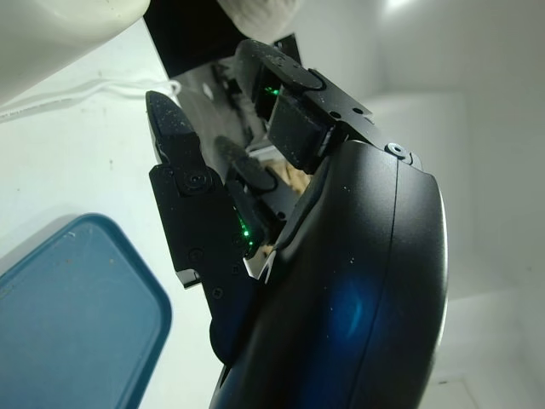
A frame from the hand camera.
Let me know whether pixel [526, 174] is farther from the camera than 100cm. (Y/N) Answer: Y
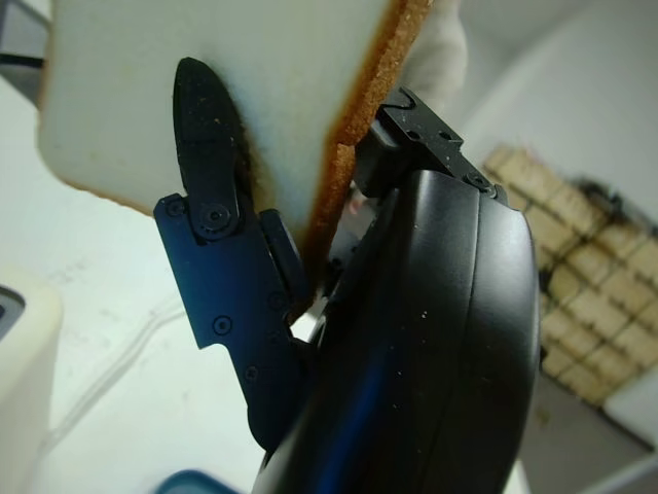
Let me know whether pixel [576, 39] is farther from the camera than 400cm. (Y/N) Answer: N
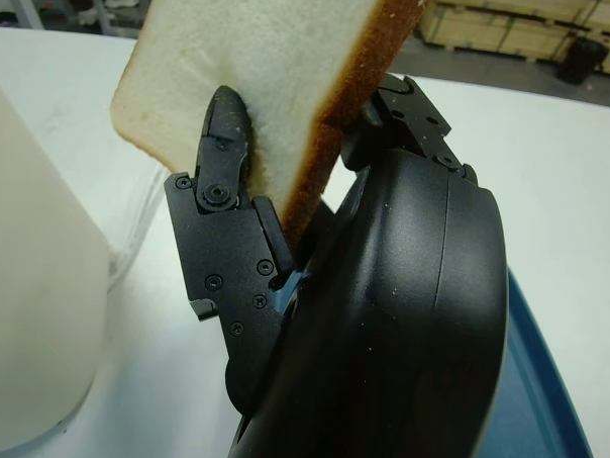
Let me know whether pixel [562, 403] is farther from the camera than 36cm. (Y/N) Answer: N
